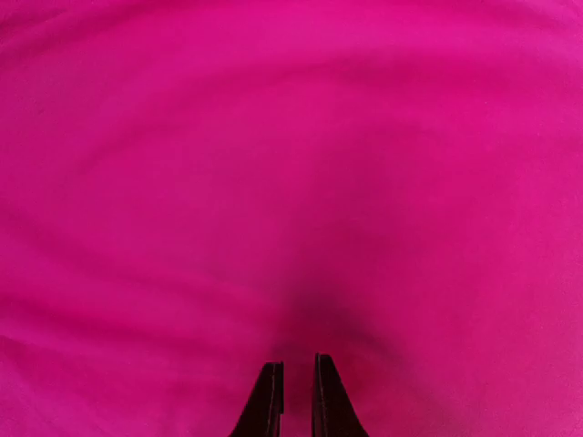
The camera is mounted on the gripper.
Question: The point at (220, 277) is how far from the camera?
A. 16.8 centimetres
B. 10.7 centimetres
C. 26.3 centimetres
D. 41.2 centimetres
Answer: B

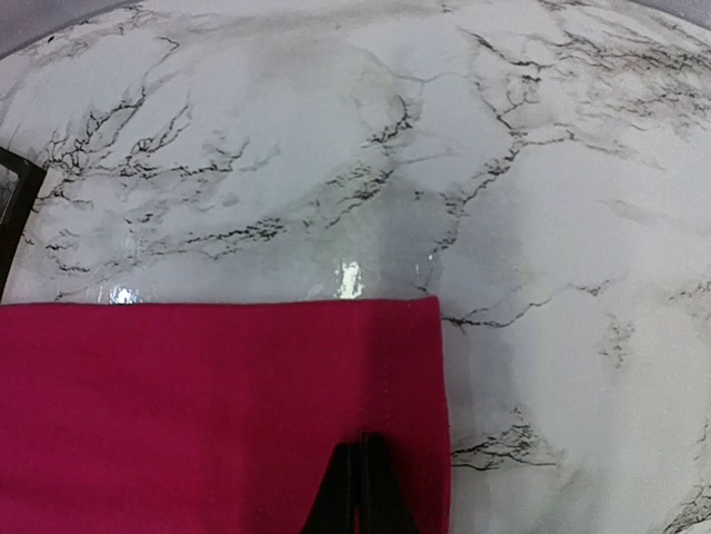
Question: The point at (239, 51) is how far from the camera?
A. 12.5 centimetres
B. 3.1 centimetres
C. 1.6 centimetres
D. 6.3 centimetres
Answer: A

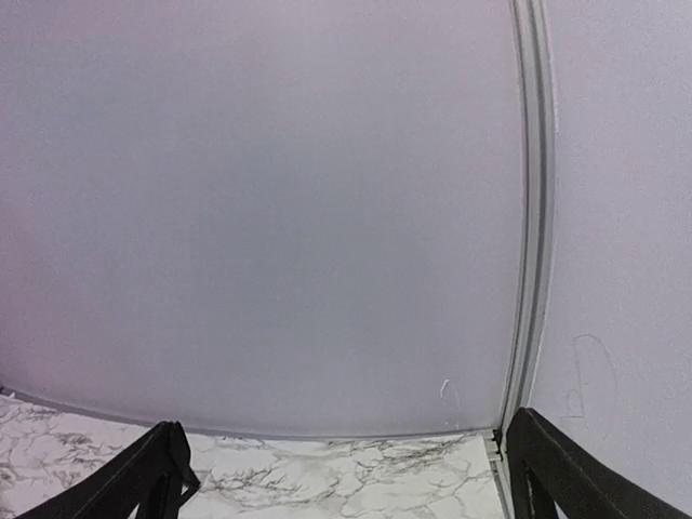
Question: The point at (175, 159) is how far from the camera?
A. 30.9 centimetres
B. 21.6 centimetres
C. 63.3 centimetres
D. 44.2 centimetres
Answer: D

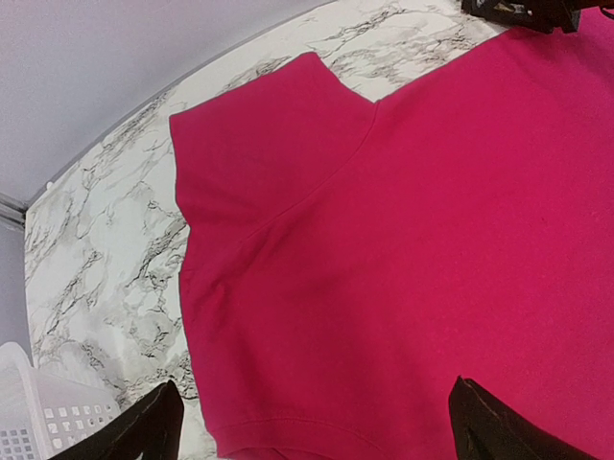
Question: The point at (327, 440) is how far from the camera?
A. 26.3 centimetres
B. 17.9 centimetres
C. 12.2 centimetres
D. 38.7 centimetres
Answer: B

